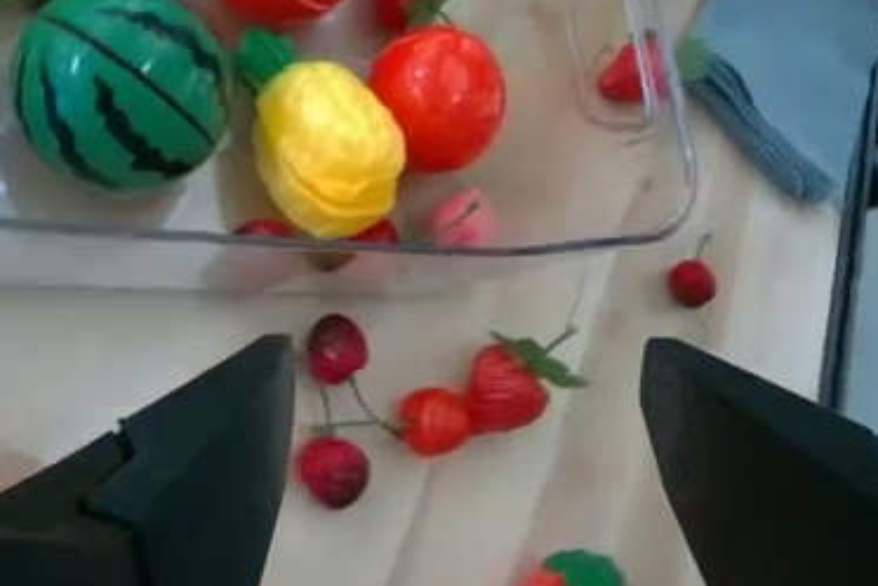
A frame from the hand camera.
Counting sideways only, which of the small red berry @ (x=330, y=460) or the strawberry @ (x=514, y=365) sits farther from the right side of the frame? The small red berry.
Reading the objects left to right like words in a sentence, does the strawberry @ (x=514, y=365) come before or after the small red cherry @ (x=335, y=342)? After.
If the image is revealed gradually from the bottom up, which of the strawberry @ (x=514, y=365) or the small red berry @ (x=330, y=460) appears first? The small red berry.
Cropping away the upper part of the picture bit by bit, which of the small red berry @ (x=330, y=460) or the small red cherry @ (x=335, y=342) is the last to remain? The small red berry.
